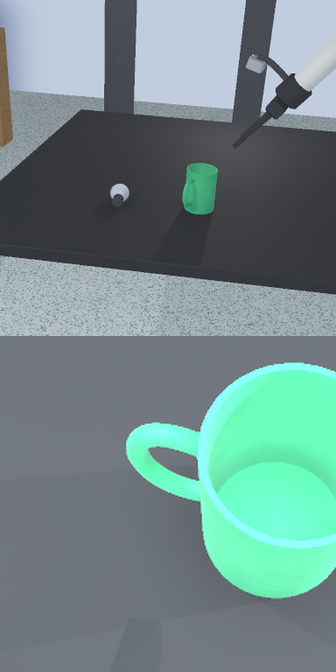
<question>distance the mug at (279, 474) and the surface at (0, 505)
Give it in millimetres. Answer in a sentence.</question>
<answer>The real-world distance between the mug at (279, 474) and the surface at (0, 505) is approximately 151 millimetres.</answer>
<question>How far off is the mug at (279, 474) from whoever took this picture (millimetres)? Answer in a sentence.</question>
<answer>The mug at (279, 474) lies at roughly 389 millimetres from the camera.</answer>
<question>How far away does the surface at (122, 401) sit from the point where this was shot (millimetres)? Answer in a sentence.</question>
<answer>The camera sees the surface at (122, 401) at a depth of 412 millimetres.</answer>
